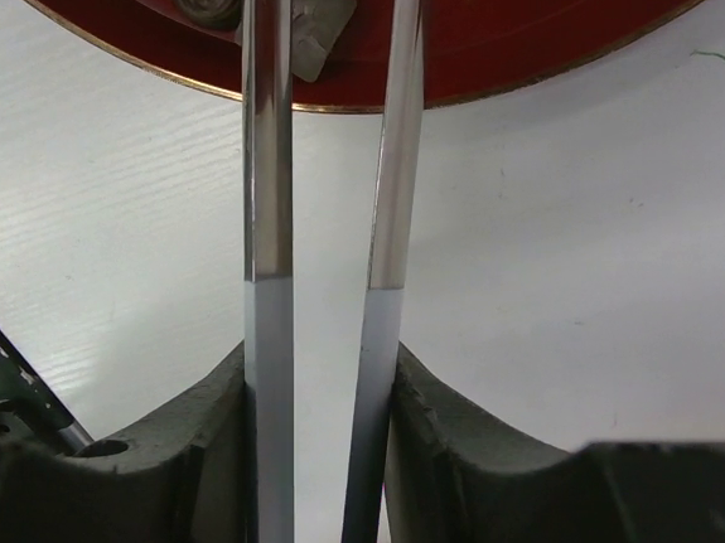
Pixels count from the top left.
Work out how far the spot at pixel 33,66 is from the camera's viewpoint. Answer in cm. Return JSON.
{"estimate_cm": 18.3}
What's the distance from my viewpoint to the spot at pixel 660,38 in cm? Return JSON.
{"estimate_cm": 17.6}
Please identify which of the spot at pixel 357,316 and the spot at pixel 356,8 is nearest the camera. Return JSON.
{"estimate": "spot at pixel 356,8"}
